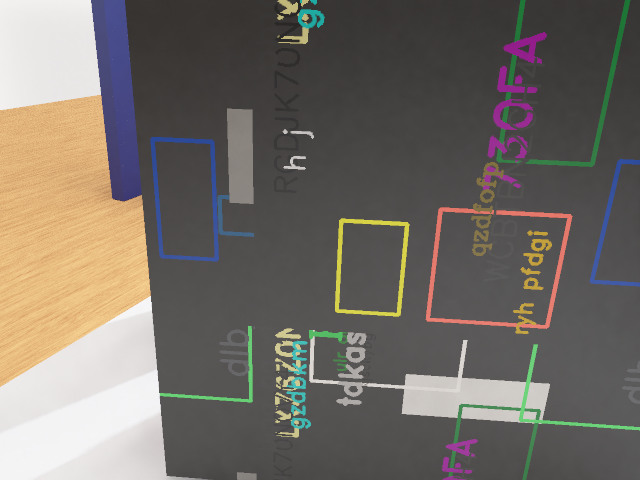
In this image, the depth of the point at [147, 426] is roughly 27 centimeters.
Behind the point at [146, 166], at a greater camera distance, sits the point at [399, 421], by 3 centimeters.
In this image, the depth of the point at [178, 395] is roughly 23 centimeters.
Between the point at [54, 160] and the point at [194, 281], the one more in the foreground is the point at [194, 281].
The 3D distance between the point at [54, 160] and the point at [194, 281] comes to 356 centimeters.
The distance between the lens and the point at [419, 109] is 18 centimeters.
